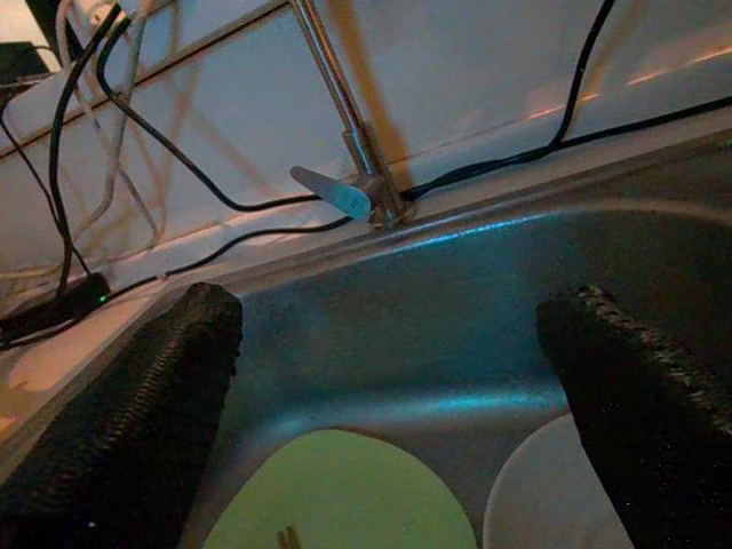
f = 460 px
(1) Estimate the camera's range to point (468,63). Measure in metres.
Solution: About 0.378 metres from the camera.
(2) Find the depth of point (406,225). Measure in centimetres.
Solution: About 38.9 centimetres from the camera.
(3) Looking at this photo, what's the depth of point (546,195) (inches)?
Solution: Maybe 13.3 inches.
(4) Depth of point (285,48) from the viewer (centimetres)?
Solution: Close to 39.0 centimetres.
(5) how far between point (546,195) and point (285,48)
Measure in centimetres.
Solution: ~24.7 centimetres
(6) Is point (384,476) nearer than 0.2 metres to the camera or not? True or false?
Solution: False.
